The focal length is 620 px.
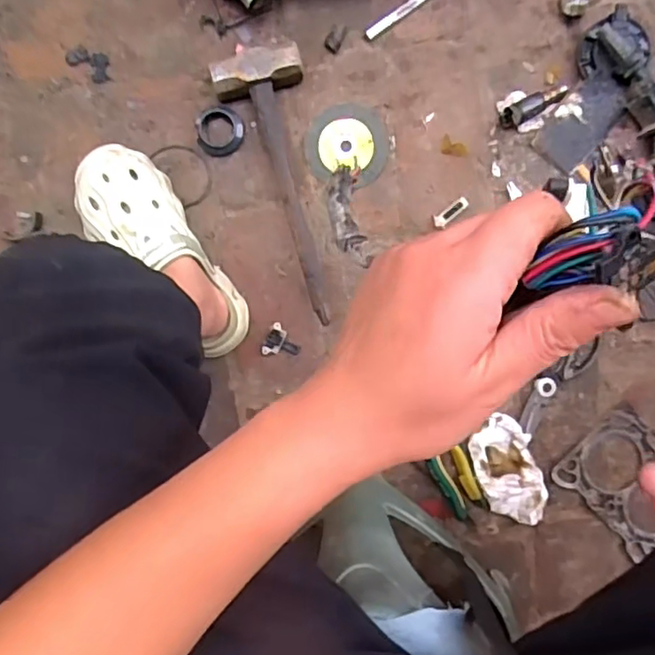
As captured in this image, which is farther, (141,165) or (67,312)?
(141,165)

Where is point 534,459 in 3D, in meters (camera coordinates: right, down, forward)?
(0.265, 0.170, 0.794)

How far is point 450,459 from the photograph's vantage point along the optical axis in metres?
0.80

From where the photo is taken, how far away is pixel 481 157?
75.9 centimetres

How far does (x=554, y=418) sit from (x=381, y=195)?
35.8cm

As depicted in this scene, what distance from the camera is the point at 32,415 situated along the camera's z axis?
284 millimetres

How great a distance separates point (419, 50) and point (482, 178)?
0.17 m

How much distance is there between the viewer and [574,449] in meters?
0.80

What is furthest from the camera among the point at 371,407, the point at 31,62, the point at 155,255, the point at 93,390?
the point at 31,62

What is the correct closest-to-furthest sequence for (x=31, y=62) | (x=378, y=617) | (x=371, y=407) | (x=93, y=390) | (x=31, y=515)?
(x=371, y=407) → (x=31, y=515) → (x=93, y=390) → (x=378, y=617) → (x=31, y=62)

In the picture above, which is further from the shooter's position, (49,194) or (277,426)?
(49,194)

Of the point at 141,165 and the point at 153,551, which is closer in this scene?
the point at 153,551

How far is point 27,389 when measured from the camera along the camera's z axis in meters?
0.29

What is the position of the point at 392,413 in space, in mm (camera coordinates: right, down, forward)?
(25, 33, 234)

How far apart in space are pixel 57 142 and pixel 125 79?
0.366ft

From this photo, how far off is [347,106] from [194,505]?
60.9 cm

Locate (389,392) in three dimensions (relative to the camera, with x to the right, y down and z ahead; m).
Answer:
(0.023, 0.024, 0.231)

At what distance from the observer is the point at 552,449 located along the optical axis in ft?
2.61

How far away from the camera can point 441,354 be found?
21.7cm

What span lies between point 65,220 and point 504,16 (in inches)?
23.25

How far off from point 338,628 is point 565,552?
1.708 ft

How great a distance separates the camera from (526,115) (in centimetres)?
73.8

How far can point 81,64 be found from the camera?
740 mm
